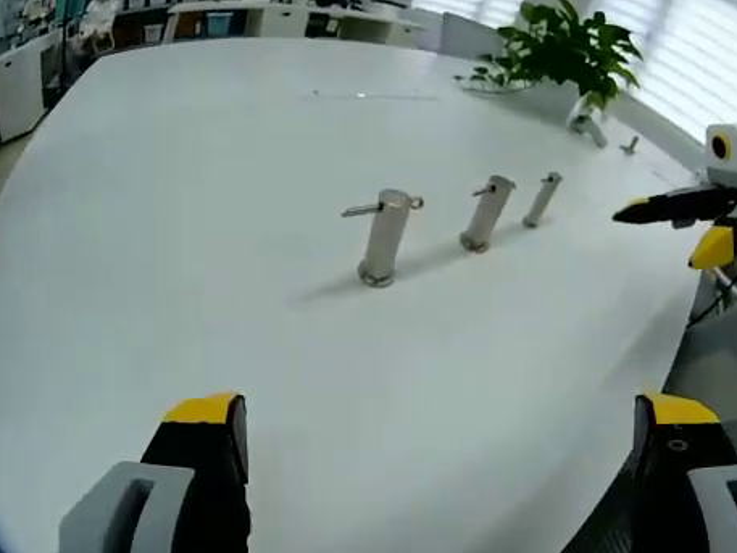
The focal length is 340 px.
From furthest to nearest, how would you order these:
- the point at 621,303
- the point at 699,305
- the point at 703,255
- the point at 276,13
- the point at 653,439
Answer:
the point at 276,13 > the point at 699,305 > the point at 621,303 > the point at 703,255 > the point at 653,439

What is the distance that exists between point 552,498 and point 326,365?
0.483 ft

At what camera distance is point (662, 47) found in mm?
1224

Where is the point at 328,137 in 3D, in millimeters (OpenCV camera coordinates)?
(-51, -159, 373)

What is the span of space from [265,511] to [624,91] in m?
2.650

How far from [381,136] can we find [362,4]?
11.856 ft

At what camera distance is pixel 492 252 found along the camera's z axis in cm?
27.8

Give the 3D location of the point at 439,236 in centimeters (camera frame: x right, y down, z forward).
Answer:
(6.0, -3.4, 28.1)

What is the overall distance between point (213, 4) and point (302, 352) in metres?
3.210

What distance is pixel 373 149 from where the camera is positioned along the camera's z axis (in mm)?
375

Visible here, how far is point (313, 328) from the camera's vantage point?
7.83 inches

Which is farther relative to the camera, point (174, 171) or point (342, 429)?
point (174, 171)

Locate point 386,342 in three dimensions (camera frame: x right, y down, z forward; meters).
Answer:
(0.010, 0.039, 0.200)

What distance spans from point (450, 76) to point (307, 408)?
0.936 meters

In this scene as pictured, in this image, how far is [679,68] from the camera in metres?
1.179

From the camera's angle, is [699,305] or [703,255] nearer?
[703,255]

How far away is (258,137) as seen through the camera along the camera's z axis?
1.137ft

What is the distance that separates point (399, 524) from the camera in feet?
0.420

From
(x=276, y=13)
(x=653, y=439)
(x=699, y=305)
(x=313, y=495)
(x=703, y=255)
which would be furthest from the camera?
(x=276, y=13)

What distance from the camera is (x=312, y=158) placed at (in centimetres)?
33.4

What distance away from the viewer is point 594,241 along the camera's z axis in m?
0.332

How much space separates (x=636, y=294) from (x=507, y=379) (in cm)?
21.3

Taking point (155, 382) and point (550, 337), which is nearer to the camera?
point (155, 382)
